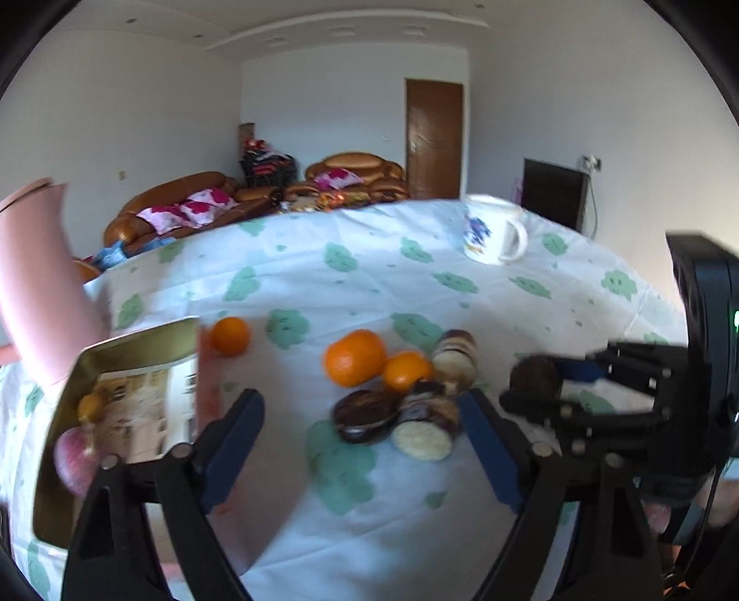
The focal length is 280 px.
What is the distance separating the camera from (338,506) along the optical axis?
0.441 ft

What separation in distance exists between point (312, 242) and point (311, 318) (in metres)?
0.168

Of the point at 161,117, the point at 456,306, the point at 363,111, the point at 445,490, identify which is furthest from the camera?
the point at 363,111

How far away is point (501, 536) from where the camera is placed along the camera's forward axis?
10.8 centimetres

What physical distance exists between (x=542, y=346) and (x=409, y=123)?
14.323 feet

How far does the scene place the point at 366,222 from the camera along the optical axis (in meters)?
0.443

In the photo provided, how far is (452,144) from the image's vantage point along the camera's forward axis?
11.696ft

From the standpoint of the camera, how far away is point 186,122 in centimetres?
235.1

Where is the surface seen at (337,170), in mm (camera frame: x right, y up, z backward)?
(-307, 1891, -3326)

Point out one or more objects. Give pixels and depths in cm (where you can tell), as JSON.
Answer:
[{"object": "open tin", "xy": [138, 342], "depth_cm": 20.0}, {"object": "pink fruit", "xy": [74, 457]}]

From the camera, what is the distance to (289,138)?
365.6 centimetres

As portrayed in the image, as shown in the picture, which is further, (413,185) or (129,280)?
(413,185)

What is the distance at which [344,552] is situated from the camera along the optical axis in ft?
0.363

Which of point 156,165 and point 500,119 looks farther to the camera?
point 500,119

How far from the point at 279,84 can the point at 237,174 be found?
1644 mm

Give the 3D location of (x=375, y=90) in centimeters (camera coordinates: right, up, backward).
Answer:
(21.2, 333.5, -318.7)

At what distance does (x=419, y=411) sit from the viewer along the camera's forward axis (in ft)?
0.500

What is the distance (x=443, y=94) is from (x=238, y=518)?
4740 mm
